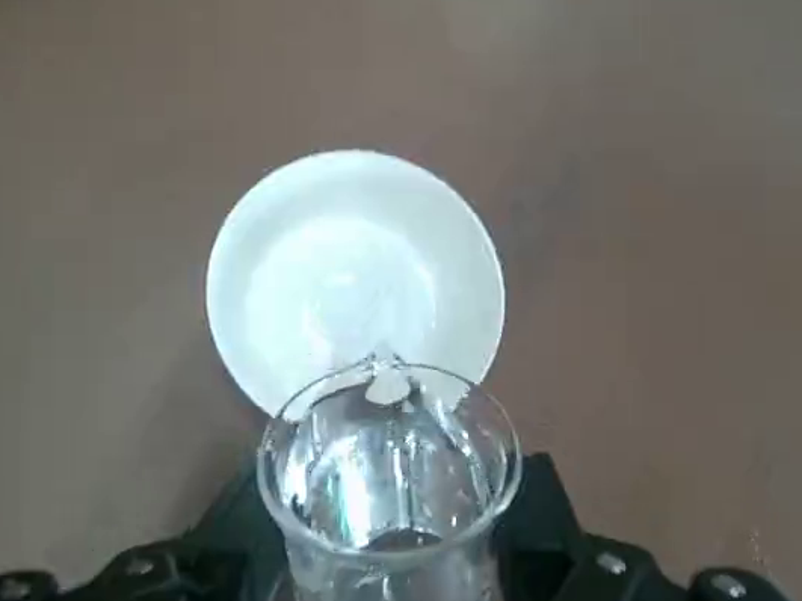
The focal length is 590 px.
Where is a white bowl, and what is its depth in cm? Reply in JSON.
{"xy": [349, 255], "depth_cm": 26.8}
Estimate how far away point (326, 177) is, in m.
0.244
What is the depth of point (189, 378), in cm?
24.9
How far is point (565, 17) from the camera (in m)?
0.355
